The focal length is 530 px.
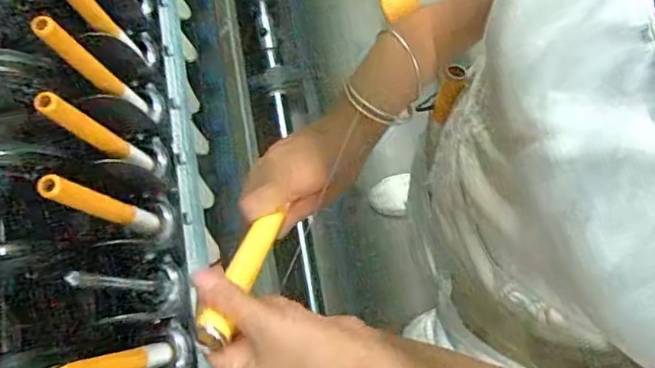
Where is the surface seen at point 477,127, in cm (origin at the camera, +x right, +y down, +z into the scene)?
(9.2, -3.5, 32.4)

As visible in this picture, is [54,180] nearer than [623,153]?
No

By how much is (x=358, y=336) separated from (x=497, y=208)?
116mm

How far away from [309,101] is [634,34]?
116.9 cm

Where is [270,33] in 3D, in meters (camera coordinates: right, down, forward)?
(-0.145, -0.383, 1.342)

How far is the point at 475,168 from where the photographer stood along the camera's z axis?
1.114 feet

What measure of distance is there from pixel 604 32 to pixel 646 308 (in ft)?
0.365

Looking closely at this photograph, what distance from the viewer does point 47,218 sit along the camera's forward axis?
1.478 ft

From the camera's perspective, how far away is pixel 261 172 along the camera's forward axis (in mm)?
445

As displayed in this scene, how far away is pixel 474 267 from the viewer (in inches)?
17.19

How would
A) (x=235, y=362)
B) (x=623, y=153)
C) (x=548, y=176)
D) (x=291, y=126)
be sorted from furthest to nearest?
(x=291, y=126)
(x=235, y=362)
(x=548, y=176)
(x=623, y=153)

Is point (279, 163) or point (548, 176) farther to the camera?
point (279, 163)

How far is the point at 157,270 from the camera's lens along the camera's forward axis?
59.3 cm

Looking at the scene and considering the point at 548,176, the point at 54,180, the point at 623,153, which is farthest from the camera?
the point at 54,180

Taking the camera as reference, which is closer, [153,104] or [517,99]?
[517,99]

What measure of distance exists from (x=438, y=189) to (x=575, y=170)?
25.1 centimetres

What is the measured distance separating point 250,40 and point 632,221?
3.971ft

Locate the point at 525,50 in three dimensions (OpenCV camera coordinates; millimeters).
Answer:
(92, -62, 241)

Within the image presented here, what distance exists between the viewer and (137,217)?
0.547 m

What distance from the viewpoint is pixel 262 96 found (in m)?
1.291

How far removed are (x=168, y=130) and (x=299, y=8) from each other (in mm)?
865

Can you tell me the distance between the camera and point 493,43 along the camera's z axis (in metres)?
0.269

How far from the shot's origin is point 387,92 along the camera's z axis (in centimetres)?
45.3
